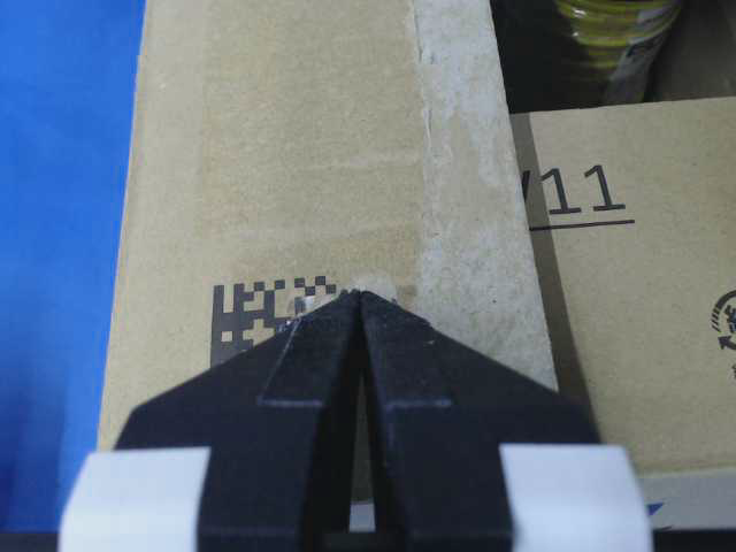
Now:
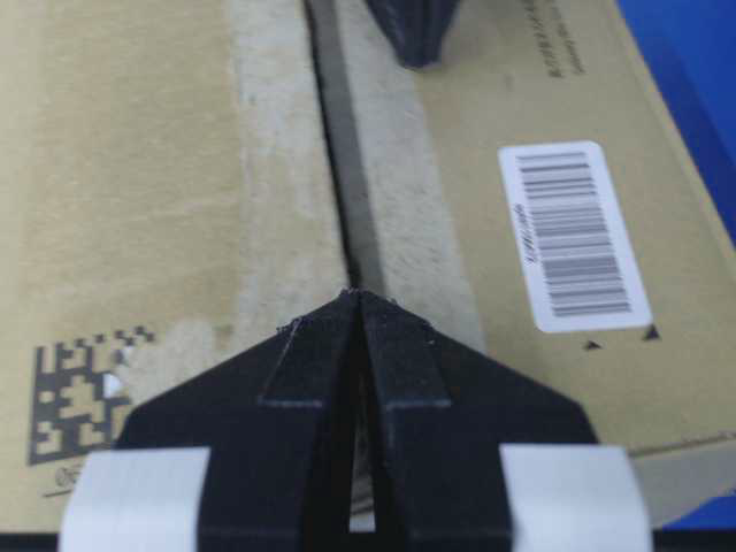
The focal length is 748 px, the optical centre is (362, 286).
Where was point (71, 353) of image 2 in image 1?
[252, 296]
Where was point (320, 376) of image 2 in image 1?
on the gripper
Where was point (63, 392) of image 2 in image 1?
[244, 334]
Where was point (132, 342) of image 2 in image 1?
[314, 291]
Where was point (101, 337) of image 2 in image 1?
[282, 283]
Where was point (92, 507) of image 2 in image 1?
on the gripper
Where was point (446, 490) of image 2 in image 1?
on the gripper
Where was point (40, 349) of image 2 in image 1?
[219, 287]
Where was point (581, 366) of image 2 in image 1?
out of view
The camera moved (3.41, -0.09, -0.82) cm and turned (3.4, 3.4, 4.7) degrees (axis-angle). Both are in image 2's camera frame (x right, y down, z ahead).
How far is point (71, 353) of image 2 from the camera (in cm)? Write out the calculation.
Match in image 1: (252, 296)
Lens distortion: small
Corrected for the turn = (252, 296) rotated by (-3.4, -3.4, -4.7) degrees = (209, 352)
Disparity in x = 209 - 71 = 138 px
Pixels from centre = 209 - 362 = -153 px
Depth = (focal length * move right - pixels from centre * move ahead) / disparity = (748 * 3.41 - (-153) * (-0.82)) / 138 = (2550.68 - 125.46) / 138 = 2425.22 / 138 = 17.6 cm
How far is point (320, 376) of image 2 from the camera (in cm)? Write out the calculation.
Match in image 1: it moves with the camera, so can't triangulate
Estimated depth ~ 10.7 cm
